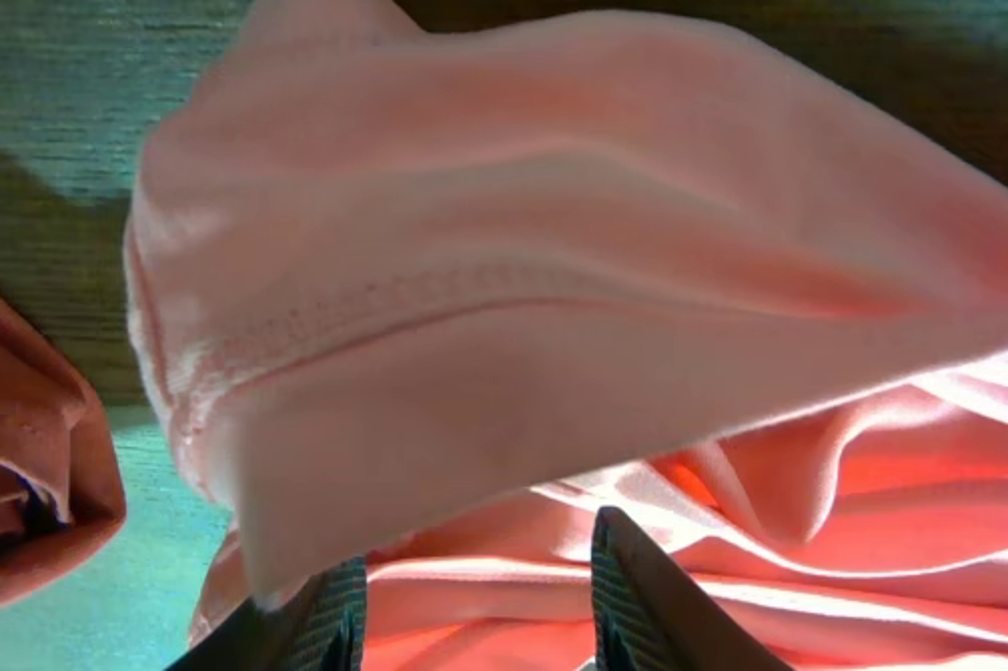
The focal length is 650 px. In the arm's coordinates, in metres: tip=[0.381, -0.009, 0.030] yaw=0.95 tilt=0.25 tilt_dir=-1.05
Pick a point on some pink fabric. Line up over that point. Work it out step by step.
Pink fabric: pixel (542, 251)
Spot straight below the gripper: (499, 363)
Error right in the picture ≈ 0.007 m
Error up in the picture ≈ 0.053 m
Picture right, in the arm's axes = (cos(yaw), sin(yaw)) = (cos(0.95), sin(0.95)) = (0.582, 0.813)
Picture up, in the arm's axes = (-sin(yaw), cos(yaw)) = (-0.813, 0.582)
Move = error right × picture right + error up × picture up = 0.007 × (0.582, 0.813) + 0.053 × (-0.813, 0.582) = (-0.039, 0.037) m
Target = tip + move = (0.381, -0.009) + (-0.039, 0.037) = (0.342, 0.028) m
Length of the move = √((-0.039)² + 0.037²) = 0.054 m
Lined up to begin with (within 0.02 m)? 0.054 ≥ 0.02, so no
